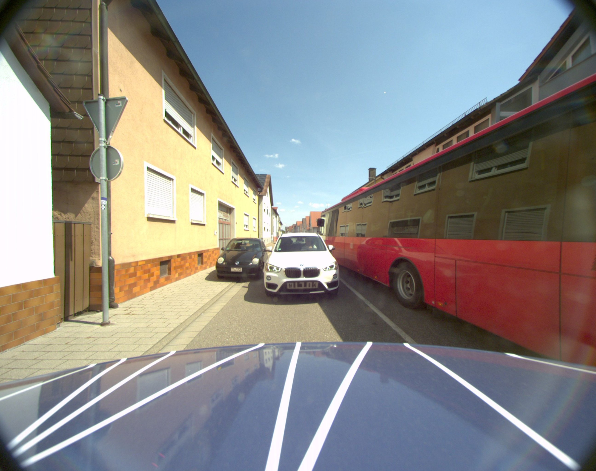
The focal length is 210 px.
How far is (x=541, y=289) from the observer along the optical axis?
203cm

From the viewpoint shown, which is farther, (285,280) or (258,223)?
(258,223)

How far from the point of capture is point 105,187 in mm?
3395

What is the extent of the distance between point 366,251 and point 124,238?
19.8 ft

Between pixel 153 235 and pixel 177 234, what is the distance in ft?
3.90

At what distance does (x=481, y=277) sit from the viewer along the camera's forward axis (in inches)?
103

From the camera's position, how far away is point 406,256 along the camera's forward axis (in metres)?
4.15

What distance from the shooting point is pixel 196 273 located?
8.18 metres

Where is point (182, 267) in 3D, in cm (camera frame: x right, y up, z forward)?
(-395, -101, 710)

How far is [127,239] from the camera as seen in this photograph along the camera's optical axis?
15.8 feet

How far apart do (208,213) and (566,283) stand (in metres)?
10.2

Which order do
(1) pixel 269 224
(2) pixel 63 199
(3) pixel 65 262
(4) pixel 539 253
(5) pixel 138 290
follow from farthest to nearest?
(1) pixel 269 224 → (5) pixel 138 290 → (2) pixel 63 199 → (3) pixel 65 262 → (4) pixel 539 253

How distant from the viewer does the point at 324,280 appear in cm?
463

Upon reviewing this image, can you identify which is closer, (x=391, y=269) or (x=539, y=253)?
(x=539, y=253)

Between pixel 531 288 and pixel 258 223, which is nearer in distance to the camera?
pixel 531 288

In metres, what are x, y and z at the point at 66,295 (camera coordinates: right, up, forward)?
(-4.03, -1.00, 3.63)

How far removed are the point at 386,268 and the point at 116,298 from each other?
235 inches

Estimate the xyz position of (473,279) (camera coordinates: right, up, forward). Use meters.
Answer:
(2.27, -0.54, 2.72)

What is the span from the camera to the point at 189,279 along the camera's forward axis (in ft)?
24.9

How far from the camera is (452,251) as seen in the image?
316cm

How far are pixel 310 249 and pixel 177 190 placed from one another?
482 cm

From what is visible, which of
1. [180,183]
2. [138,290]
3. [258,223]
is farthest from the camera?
[258,223]

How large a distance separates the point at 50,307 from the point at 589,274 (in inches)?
253
